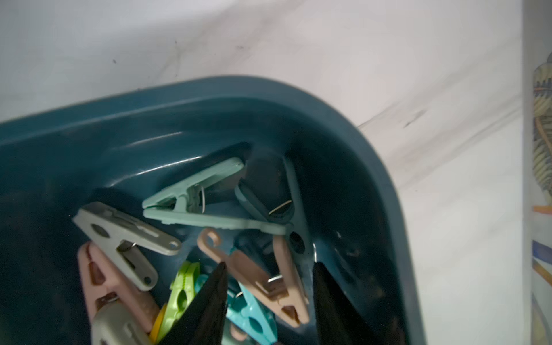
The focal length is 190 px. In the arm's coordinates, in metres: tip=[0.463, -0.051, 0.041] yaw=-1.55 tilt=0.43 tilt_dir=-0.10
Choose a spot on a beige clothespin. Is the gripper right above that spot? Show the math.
Beige clothespin: at (253, 272)
Going straight down, the gripper lands at: (269, 256)
Error right in the picture ~ -0.009 m
Error up in the picture ~ -0.003 m
Picture right, in the arm's axes = (cos(yaw), sin(yaw)) = (cos(-1.55), sin(-1.55)) = (0.021, -1.000)
Picture up, in the arm's axes = (-sin(yaw), cos(yaw)) = (1.000, 0.021)
Move = error right * picture right + error up * picture up = -0.009 * (0.021, -1.000) + (-0.003) * (1.000, 0.021) = (-0.003, 0.009) m
Goal = tip + move = (0.463, -0.051) + (-0.003, 0.009) = (0.460, -0.042) m
Length of the move = sqrt((-0.003)**2 + 0.009**2) = 0.009 m
Lined up (within 0.02 m)? 0.009 < 0.02, so yes
